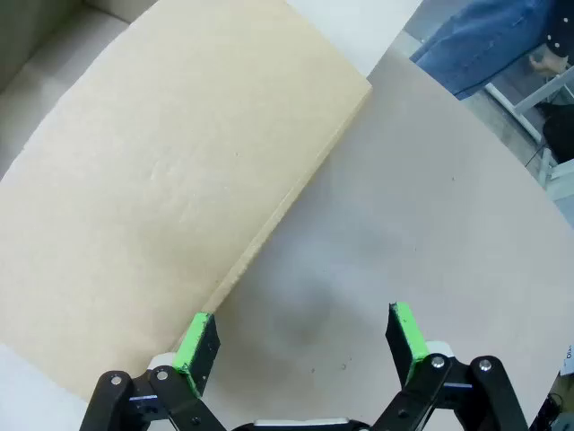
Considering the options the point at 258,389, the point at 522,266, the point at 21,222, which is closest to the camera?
the point at 21,222

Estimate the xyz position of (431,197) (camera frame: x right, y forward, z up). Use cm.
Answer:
(13.8, 28.7, 2.3)

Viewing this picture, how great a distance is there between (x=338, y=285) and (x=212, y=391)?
0.450ft

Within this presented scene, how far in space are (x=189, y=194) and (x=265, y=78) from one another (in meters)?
0.068

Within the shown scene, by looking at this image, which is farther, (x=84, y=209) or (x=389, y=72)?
(x=389, y=72)

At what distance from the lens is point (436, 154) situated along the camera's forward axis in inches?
11.65

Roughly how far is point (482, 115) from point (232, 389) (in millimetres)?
1676

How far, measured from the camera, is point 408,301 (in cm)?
26.9

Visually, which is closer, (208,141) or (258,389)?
(208,141)

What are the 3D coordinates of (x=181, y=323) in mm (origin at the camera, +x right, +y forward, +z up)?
(-49, 141, -47)

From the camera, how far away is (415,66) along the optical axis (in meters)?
0.311

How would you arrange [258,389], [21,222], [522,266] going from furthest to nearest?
[522,266], [258,389], [21,222]

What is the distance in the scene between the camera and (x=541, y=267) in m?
0.298

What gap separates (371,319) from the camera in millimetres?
262

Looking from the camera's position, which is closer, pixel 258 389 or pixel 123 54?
pixel 123 54

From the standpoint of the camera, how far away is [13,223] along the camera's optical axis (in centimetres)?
11.1

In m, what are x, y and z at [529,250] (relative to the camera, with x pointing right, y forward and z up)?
(0.278, 0.298, -0.033)

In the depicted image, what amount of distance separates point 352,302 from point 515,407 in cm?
19.9

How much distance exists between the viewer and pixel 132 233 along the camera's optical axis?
0.434ft

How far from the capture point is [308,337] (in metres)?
0.253

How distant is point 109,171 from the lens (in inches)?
5.01

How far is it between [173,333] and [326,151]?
11.9 centimetres

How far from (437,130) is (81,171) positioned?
31.2 centimetres
